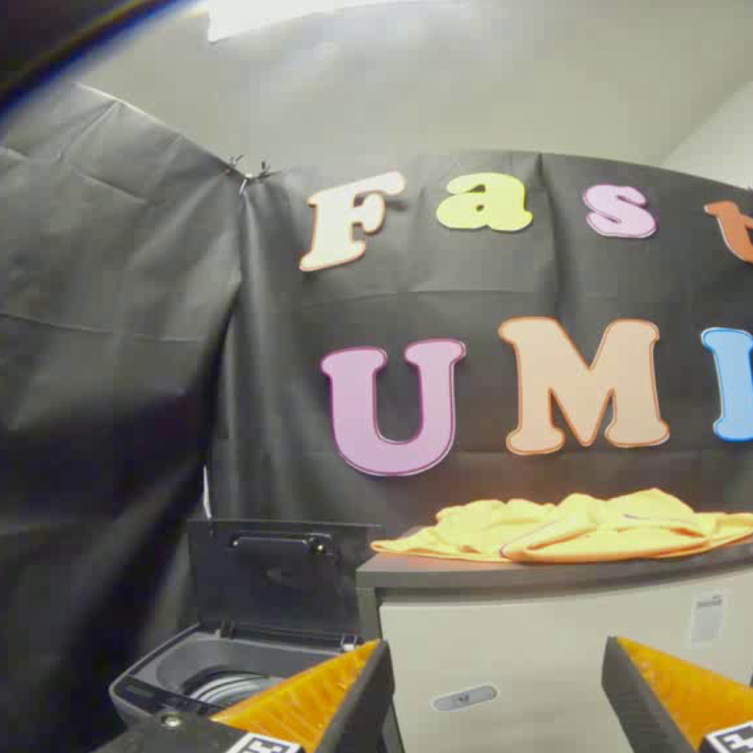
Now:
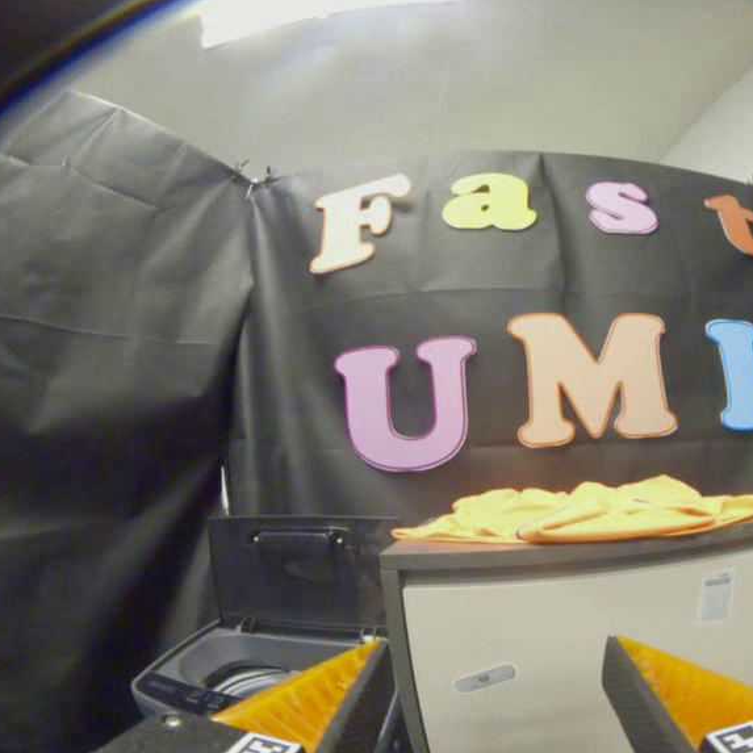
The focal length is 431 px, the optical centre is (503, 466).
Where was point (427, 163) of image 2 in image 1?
[423, 161]
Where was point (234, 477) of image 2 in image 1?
[216, 478]
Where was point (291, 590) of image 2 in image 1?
[270, 597]
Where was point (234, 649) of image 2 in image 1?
[213, 654]
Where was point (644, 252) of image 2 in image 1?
[641, 257]
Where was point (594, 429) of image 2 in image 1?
[584, 437]
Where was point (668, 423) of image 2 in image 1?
[659, 433]
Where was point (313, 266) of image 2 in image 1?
[303, 263]
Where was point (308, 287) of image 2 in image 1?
[296, 285]
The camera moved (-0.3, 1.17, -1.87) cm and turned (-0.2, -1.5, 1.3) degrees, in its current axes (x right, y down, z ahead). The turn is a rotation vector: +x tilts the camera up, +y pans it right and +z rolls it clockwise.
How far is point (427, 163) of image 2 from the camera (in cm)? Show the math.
In image 1: (423, 161)
Lens distortion: too large to triangulate
Depth by eye ≈ 84.9 cm
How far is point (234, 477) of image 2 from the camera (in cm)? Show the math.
In image 1: (216, 478)
Lens distortion: too large to triangulate
Depth by eye ≈ 78.4 cm
